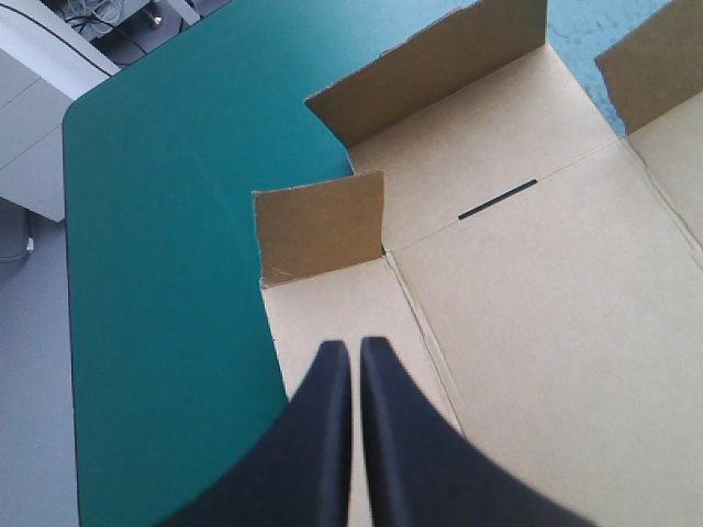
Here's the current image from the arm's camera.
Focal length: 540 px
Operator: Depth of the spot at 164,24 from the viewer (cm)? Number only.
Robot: 193
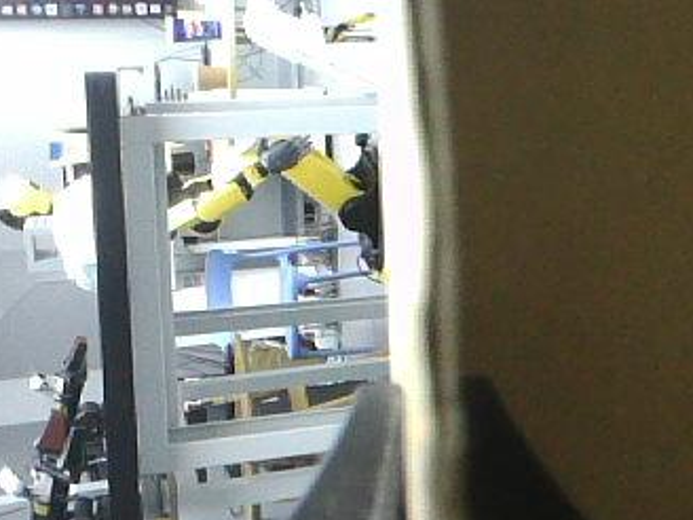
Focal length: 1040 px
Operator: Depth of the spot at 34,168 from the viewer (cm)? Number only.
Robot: 481
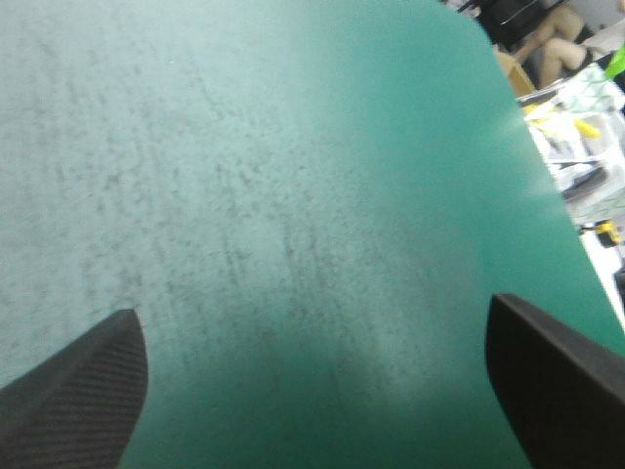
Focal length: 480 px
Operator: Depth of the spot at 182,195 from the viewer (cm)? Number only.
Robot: 30
